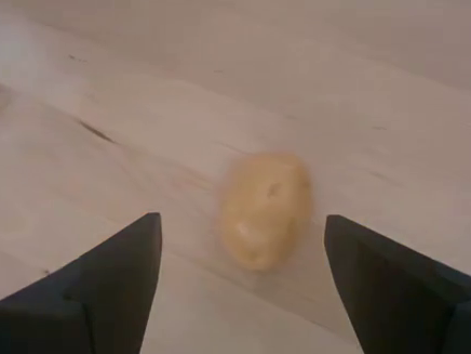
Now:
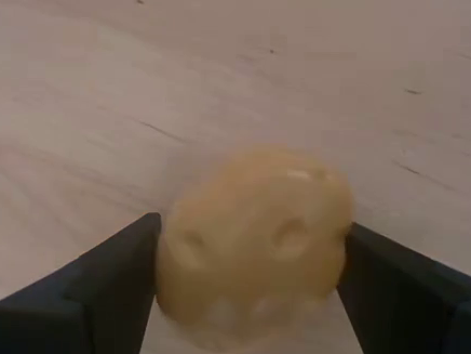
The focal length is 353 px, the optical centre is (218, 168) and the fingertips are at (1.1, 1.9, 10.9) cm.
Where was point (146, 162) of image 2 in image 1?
[218, 163]
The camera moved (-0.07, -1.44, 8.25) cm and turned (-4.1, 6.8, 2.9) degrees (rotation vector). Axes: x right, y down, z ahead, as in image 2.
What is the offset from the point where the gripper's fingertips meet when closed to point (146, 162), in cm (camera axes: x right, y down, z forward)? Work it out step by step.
Same point in image 1: (218, 163)
Lens distortion: small
Without the rotation = (218, 163) rotated by (4.1, -6.8, -2.9) degrees = (175, 139)
Parallax in x = 175 - 146 = 29 px
Pixels from centre = 175 - 218 = -43 px
Depth = (focal length × move right - pixels from centre × move ahead) / parallax = (353 × (-0.07) - (-43) × 8.25) / 29 = (-24.71 - (-354.75)) / 29 = 330.04 / 29 = 11.4 cm
Right of the camera = (x - centre x) × depth / focal length = (146 - 218) × 11.4 / 353 = -2.3 cm
Down from the camera = (y - centre y) × depth / focal length = (162 - 168) × 11.4 / 353 = -0.2 cm
Offset = (right, down, depth) - fingertips = (-2.3, -0.2, 11.4) - (1.1, 1.9, 10.9) = (-3.4, -2.1, 0.5) cm
Is that point where the fingertips would close? maybe
